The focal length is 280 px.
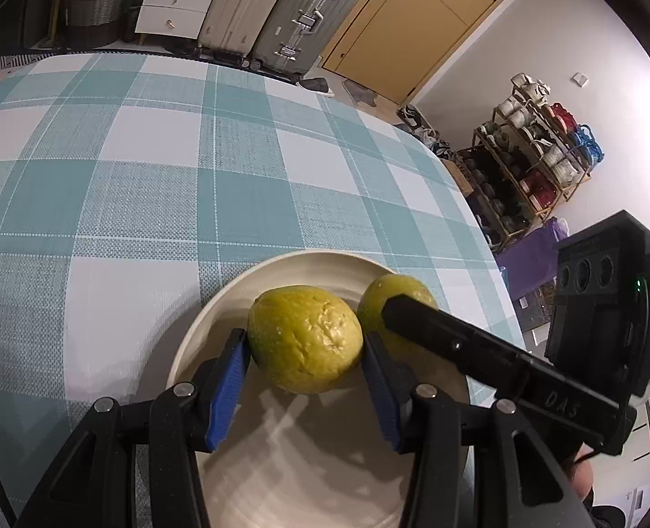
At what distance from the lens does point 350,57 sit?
5.705ft

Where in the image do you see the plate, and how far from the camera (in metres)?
[312, 502], 0.109 metres

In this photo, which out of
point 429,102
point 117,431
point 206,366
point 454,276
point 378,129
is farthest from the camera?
point 429,102

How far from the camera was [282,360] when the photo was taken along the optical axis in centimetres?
9.7

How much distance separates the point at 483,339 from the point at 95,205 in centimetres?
22.1

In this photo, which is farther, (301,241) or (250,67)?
(250,67)

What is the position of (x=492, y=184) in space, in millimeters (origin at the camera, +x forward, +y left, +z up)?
(1473, -1055, 490)

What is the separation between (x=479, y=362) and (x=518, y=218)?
66.11 inches

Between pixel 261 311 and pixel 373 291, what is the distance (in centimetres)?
6.5

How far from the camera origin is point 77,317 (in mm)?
96

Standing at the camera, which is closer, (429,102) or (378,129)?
(378,129)

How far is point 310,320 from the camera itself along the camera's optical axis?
10.2 centimetres

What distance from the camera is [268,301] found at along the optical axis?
0.361 ft

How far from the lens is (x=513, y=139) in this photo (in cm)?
135.8

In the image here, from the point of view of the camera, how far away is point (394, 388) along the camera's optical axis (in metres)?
0.077

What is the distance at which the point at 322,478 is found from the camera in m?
0.119

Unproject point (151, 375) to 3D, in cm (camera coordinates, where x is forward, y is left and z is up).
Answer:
(10.7, 8.1, -5.4)

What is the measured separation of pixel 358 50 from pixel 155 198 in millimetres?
2250
